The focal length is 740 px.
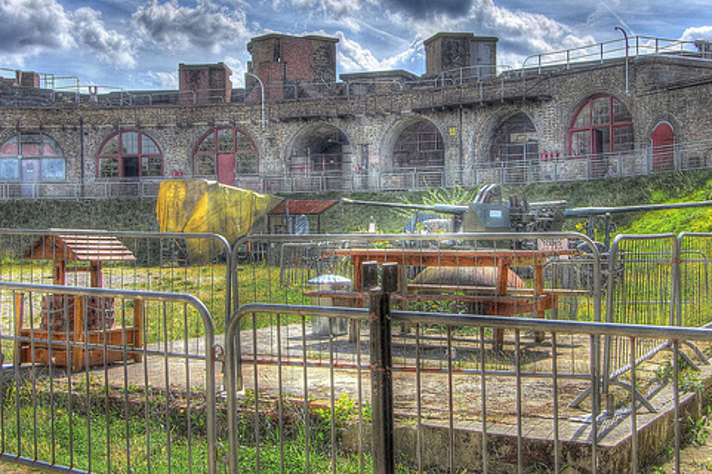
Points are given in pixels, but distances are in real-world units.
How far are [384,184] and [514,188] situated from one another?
23.3 ft

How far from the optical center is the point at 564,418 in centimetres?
494

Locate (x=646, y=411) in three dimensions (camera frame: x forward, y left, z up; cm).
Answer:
(510, -198, -119)

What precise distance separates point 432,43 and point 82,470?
35.4m

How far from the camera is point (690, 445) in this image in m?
5.29

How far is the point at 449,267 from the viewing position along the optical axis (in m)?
7.93

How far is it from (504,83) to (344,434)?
1030 inches

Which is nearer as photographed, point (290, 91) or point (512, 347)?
point (512, 347)

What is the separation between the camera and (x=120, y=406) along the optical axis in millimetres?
5677

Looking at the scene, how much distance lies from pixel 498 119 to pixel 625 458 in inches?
1080

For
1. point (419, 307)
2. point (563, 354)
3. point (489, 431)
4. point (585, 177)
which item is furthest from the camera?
point (585, 177)

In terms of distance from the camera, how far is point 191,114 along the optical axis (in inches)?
1362

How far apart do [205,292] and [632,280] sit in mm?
6827

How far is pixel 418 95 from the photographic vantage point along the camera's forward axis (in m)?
31.6

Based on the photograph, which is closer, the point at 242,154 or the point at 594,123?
the point at 594,123

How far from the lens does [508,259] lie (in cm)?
726

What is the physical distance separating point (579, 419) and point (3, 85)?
41.8m

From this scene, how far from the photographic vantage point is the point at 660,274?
7.63m

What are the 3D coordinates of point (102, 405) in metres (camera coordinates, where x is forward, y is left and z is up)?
(5.79, 1.99, -1.32)

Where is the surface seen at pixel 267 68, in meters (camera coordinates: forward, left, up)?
(39.55, 4.80, 9.07)

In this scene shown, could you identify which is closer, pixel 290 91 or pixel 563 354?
pixel 563 354

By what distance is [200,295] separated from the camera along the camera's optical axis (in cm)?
996

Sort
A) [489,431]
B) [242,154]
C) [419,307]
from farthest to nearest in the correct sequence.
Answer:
[242,154] → [419,307] → [489,431]
